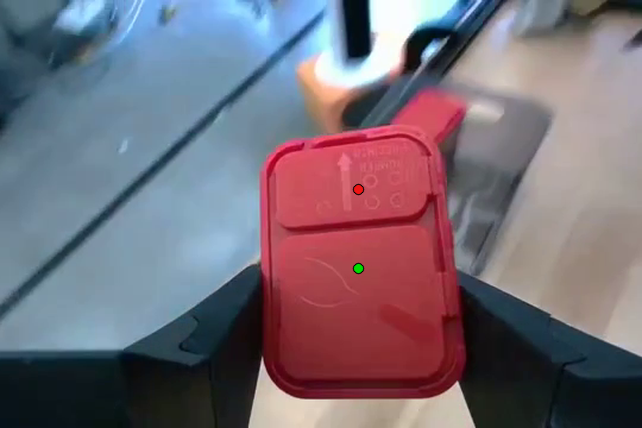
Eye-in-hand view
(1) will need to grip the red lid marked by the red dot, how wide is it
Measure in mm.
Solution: Close to 45 mm.
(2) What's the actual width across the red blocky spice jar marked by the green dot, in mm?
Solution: Approximately 45 mm.
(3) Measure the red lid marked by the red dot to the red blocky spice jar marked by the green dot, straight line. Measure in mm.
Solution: Around 19 mm, point to point.
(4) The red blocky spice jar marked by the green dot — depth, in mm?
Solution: 90 mm or so.
